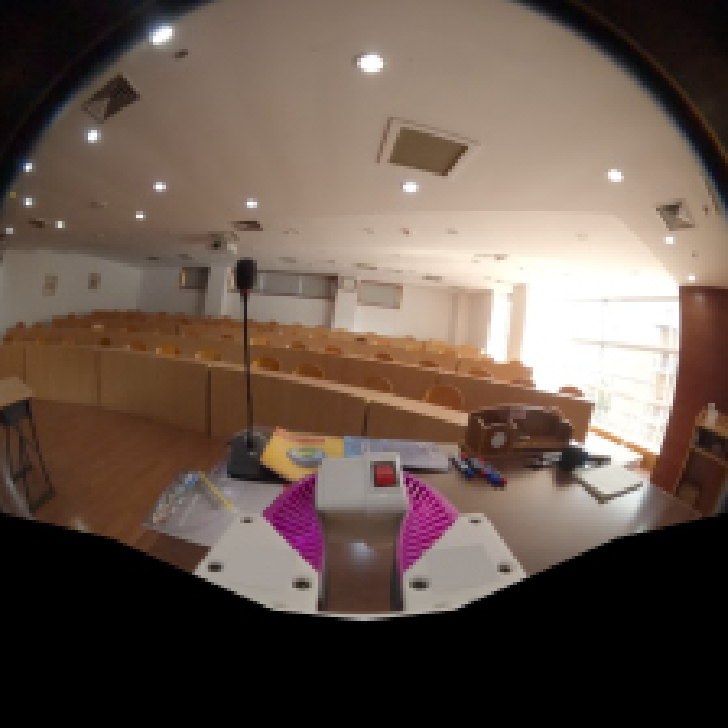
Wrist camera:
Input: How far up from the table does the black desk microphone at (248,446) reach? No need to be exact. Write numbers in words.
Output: Forty centimetres
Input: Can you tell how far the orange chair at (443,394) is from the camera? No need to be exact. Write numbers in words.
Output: Two hundred seventy-nine centimetres
